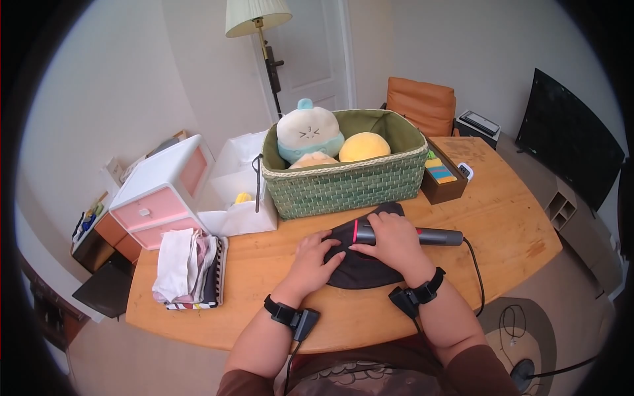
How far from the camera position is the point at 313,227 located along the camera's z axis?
51.7 centimetres

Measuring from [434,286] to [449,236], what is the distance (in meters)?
0.121

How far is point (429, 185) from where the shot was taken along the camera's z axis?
0.510 meters

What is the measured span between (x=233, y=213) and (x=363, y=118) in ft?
1.610

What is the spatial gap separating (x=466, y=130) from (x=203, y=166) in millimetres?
1738

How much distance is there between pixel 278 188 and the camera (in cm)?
45.1

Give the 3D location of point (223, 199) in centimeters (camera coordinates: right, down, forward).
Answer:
(-33.4, -2.7, 61.1)

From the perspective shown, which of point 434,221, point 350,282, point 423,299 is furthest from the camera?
point 434,221

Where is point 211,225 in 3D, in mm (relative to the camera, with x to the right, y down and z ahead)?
(-300, 46, 476)

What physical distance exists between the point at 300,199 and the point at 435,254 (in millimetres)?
352

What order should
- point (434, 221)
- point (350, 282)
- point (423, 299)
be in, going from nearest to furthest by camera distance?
point (423, 299) → point (350, 282) → point (434, 221)

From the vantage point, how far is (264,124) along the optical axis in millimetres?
1441

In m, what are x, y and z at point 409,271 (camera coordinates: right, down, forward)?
(0.148, 0.110, 0.319)

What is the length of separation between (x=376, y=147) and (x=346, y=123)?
0.146 meters

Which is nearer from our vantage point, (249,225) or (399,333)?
(399,333)

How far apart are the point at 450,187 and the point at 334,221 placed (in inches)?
13.19

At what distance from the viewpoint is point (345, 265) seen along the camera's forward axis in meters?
0.403

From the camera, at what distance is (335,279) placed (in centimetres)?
38.2

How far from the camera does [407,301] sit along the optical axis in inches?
12.81

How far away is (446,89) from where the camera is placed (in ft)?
3.713

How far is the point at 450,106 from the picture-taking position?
121.9 cm

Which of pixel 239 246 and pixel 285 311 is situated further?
pixel 239 246

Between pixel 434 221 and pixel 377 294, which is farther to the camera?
pixel 434 221
